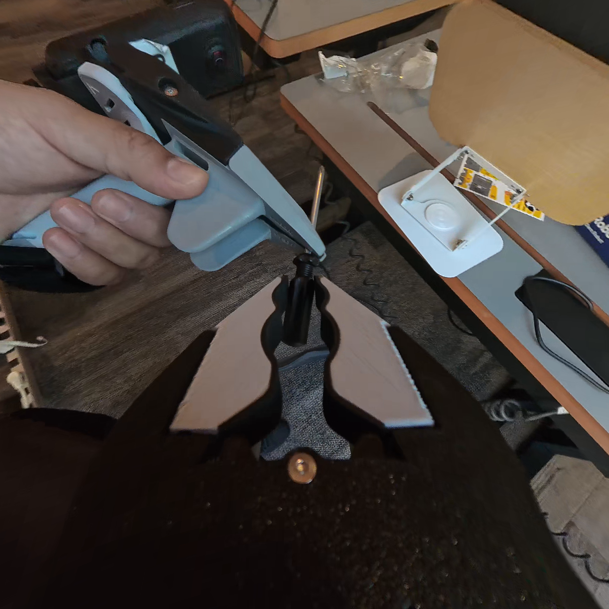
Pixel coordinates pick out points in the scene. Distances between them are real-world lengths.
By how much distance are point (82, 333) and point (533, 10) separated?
144.4 centimetres

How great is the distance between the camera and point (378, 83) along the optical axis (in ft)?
2.05

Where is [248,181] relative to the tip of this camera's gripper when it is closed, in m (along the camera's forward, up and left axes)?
(-0.029, 0.045, 0.026)

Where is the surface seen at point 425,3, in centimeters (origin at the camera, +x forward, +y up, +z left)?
(66.4, 78.4, -31.6)

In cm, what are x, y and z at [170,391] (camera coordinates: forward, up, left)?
(7.1, -2.4, 3.7)

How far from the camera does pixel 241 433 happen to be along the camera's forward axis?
0.212 feet

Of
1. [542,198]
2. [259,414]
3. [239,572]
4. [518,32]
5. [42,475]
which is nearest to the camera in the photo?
[239,572]

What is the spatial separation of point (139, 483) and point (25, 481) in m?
0.20

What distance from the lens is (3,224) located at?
0.387 feet

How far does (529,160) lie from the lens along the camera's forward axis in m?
0.41

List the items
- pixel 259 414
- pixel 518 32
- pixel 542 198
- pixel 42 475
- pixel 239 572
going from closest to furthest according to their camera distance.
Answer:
1. pixel 239 572
2. pixel 259 414
3. pixel 42 475
4. pixel 518 32
5. pixel 542 198

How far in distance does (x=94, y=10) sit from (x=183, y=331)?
8.208ft

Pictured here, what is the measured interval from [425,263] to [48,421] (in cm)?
57.6

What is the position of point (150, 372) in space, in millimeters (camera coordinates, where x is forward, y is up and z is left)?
(1003, -267, 606)

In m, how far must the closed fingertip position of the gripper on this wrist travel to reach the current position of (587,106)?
0.42

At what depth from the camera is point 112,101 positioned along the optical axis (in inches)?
5.25

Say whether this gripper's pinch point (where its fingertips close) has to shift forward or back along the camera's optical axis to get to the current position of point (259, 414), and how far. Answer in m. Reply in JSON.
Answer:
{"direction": "back", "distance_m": 0.085}

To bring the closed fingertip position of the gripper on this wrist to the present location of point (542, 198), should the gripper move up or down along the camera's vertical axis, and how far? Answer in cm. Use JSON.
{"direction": "up", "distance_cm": 17.3}

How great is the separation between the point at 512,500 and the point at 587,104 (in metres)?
0.46

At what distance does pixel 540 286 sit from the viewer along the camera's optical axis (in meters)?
0.47

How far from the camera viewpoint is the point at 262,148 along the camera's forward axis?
1467 millimetres

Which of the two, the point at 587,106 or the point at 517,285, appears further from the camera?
the point at 517,285

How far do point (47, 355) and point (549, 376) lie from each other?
1.52m

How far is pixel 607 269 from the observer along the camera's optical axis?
0.49m

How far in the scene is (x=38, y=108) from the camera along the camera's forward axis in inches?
4.01

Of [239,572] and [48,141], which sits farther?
[48,141]

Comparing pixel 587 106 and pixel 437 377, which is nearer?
pixel 437 377
